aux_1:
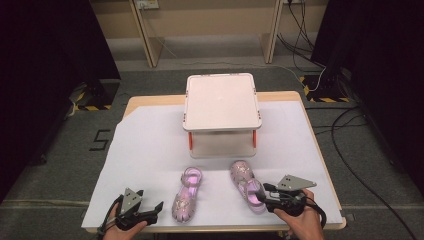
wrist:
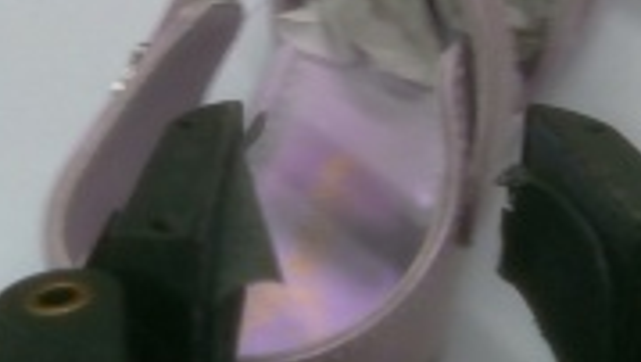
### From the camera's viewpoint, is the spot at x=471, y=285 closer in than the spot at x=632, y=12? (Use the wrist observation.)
Yep

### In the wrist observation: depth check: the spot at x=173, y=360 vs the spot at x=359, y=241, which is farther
The spot at x=359, y=241

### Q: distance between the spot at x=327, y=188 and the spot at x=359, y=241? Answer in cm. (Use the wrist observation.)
1.3 cm

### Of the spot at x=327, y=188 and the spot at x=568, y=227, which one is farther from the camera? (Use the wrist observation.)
The spot at x=327, y=188

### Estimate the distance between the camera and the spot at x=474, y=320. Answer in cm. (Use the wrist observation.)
15.7 cm

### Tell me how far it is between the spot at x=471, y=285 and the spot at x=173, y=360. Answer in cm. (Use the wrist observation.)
9.8 cm

